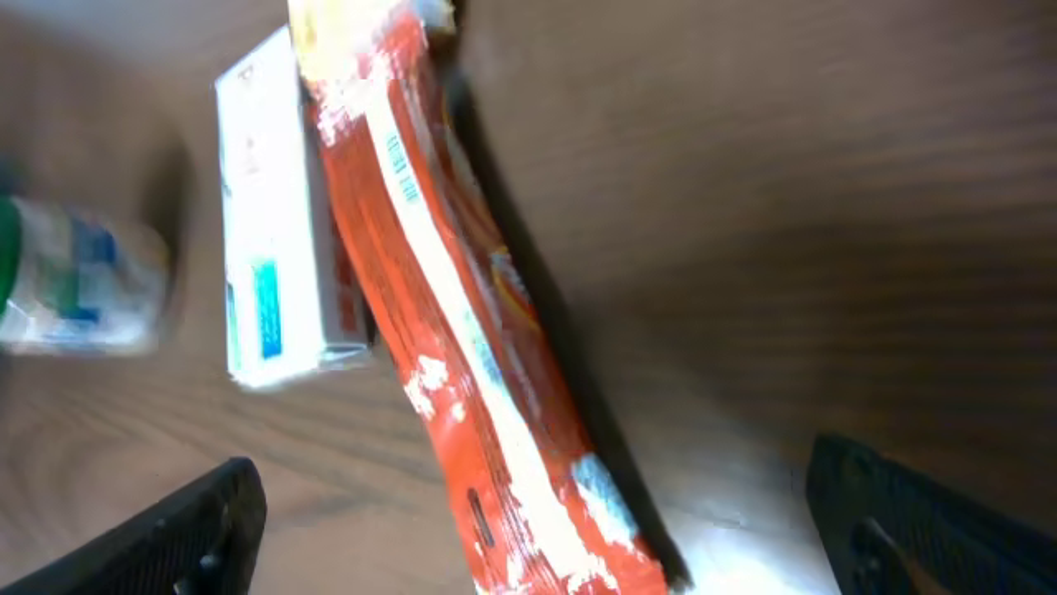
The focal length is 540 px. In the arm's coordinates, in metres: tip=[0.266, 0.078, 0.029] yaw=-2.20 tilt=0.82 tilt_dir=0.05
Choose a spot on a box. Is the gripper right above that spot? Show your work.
Box: at (299, 333)
Spot straight below the gripper: (601, 471)
Offset right in the image ≈ -0.098 m
Offset up in the image ≈ 0.035 m
Image right, in the arm's axes = (cos(yaw), sin(yaw)) = (cos(-2.20), sin(-2.20)) = (-0.589, -0.808)
Image up, in the arm's axes = (-sin(yaw), cos(yaw)) = (0.808, -0.589)
Move = offset right × image right + offset up × image up = -0.098 × (-0.589, -0.808) + 0.035 × (0.808, -0.589) = (0.086, 0.059) m
New position = tip + move = (0.266, 0.078) + (0.086, 0.059) = (0.352, 0.137) m
Length of the move = √(0.086² + 0.059²) = 0.104 m
Lined up (within 0.02 m)? 0.104 ≥ 0.02, so no
